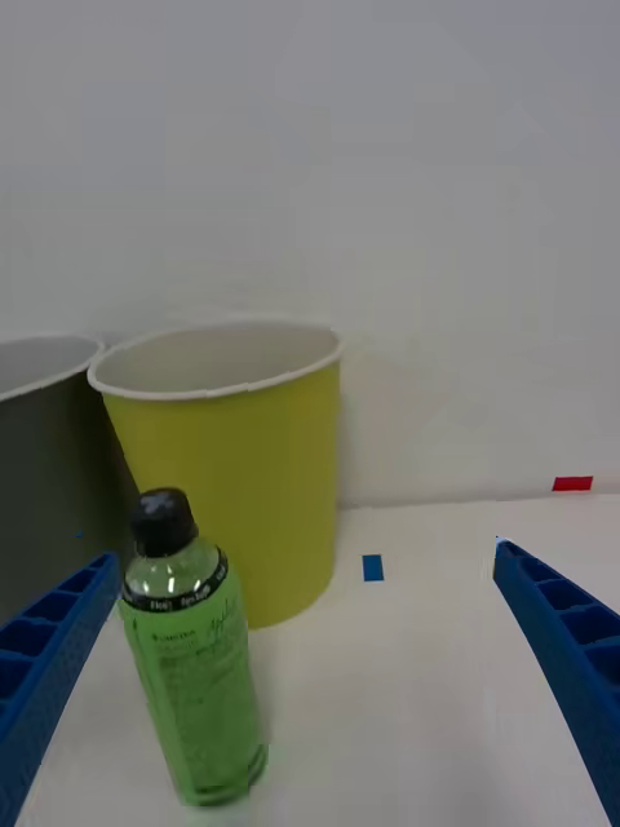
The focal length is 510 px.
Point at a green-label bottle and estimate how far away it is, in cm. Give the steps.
Pixel: (194, 672)
Edges: (133, 658), (247, 635)
Size in pixels = sqrt((247 - 133)**2 + (658 - 635)**2) = 116 px
Actual size ~ 6.1 cm
Distance from the camera = focal length * actual size / size in pixels = 510 * 6.1 / 116 = 26.8 cm
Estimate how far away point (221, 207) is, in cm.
46.1
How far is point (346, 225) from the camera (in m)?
0.468
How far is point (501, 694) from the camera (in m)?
0.363
